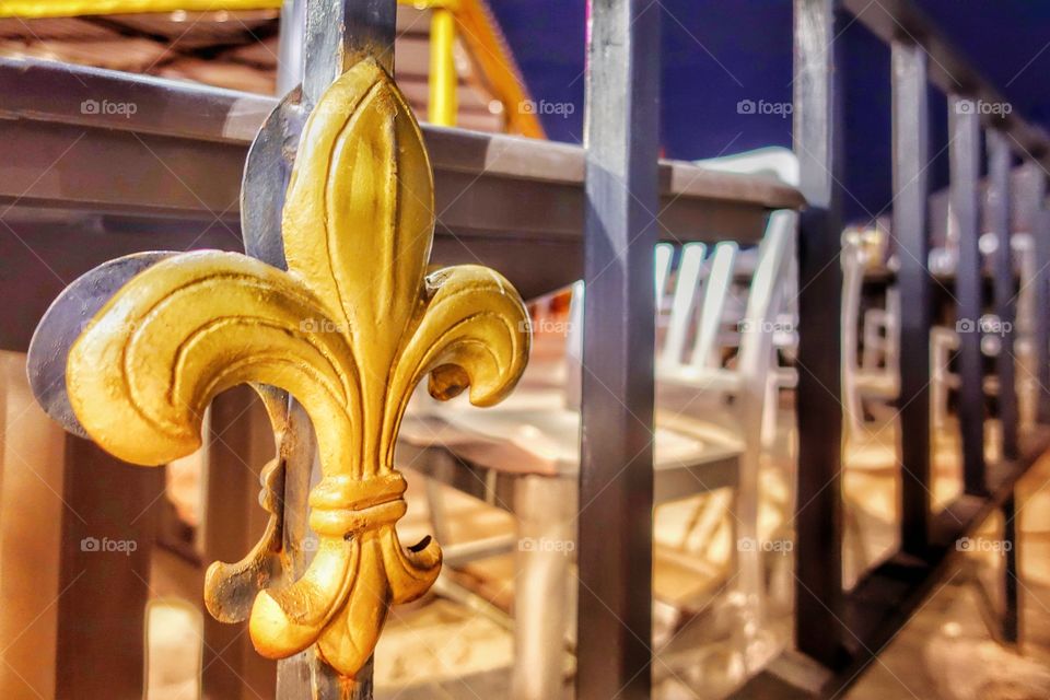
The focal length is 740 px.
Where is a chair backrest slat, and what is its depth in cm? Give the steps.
Location: (713, 303)
Endpoints: (699, 366), (728, 241)
Span in the image = √((728 − 699)² + (366 − 241)²) = 128 px
True span ≈ 24.0 cm
Depth = focal length × true span / span in the image = 740 × 24.0 / 128 = 138.8 cm
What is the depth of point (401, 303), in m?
0.396
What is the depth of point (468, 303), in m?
0.422
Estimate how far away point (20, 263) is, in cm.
50.3
